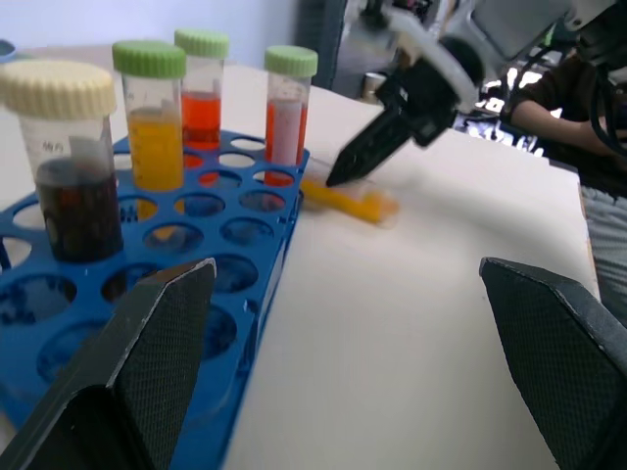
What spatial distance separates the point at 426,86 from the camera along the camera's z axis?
27.8 centimetres

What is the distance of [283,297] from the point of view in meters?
0.239

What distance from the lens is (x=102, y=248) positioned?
16.7 cm

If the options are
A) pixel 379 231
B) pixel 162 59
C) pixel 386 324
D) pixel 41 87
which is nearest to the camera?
pixel 41 87

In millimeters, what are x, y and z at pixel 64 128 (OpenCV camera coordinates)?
(-89, -38, 136)

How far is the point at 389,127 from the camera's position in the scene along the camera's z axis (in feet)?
0.971

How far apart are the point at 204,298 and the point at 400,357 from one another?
0.487 ft

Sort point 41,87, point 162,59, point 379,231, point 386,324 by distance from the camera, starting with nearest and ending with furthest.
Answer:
point 41,87
point 162,59
point 386,324
point 379,231

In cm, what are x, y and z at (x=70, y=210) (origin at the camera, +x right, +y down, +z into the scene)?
(-9.7, -1.1, 15.3)

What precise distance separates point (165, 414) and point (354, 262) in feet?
0.708

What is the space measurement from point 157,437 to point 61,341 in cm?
9.4

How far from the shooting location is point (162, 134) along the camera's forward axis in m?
0.212

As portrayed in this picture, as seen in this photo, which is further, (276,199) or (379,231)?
(379,231)

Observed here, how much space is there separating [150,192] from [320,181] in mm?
149

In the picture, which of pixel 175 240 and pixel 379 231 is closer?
pixel 175 240

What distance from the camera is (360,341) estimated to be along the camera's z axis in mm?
217

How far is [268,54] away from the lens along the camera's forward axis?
251 millimetres

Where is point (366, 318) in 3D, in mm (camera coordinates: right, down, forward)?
(31, 49, 233)

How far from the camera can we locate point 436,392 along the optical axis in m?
0.197

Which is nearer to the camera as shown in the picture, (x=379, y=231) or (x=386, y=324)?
(x=386, y=324)

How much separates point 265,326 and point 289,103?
14.9 centimetres

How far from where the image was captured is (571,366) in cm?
6.7

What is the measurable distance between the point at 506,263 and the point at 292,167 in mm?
211
